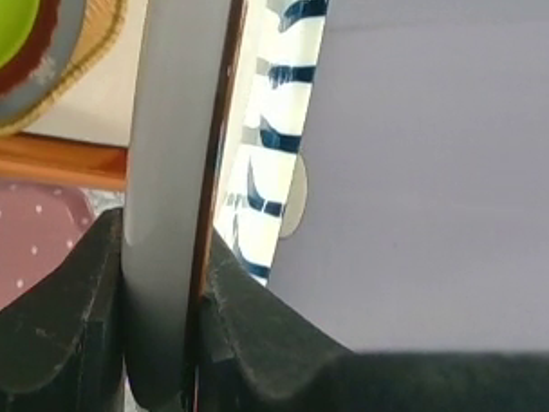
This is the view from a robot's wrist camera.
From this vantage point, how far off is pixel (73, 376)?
Roughly 2.6 inches.

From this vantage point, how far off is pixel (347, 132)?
Roughly 39.5 inches.

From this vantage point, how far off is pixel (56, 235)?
Roughly 23.5 inches.

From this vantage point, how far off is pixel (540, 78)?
Roughly 35.8 inches.

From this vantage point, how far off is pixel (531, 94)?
Roughly 35.8 inches.

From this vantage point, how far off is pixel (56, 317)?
Roughly 3.4 inches.

